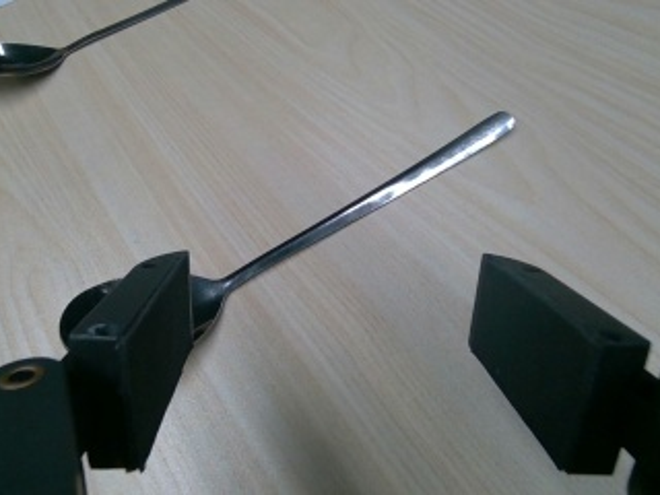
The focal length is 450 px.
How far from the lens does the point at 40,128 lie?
0.657 feet

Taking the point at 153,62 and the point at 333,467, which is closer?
the point at 333,467

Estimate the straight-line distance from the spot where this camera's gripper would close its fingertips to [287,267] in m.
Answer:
0.050

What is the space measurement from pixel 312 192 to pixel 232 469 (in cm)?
10.1

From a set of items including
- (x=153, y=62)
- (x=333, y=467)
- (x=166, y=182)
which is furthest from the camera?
(x=153, y=62)

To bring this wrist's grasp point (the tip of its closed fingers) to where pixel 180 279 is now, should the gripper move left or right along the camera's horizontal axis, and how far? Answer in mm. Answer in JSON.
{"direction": "left", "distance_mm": 28}

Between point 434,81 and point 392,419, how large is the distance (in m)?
0.146

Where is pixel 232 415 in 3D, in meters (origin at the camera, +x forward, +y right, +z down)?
(0.135, -0.030, 0.052)

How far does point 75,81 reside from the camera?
0.216m

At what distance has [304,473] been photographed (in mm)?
128

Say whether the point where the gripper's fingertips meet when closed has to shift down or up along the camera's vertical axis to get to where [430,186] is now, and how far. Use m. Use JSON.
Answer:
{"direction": "up", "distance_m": 0.030}

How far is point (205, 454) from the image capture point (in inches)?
5.12

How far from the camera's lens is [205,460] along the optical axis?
0.424ft

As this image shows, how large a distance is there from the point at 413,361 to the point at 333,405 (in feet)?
0.094

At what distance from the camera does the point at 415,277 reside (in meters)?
0.158

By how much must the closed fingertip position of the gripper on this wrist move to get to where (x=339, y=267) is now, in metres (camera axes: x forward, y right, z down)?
(0.048, 0.005, 0.000)

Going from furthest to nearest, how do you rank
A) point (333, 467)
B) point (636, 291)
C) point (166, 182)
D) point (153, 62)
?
point (153, 62) → point (166, 182) → point (636, 291) → point (333, 467)

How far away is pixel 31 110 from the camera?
0.207 metres

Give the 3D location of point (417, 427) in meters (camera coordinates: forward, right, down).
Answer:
(0.133, 0.025, 0.053)

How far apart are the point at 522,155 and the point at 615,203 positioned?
3.6cm

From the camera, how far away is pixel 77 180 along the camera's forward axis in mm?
184

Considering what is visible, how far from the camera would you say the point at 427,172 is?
18.0 cm

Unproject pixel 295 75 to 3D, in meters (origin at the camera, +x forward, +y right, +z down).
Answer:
(0.211, -0.016, -0.081)

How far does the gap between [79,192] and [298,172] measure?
0.093 m

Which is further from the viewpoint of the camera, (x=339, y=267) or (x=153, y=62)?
(x=153, y=62)

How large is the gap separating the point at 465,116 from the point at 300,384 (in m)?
0.130
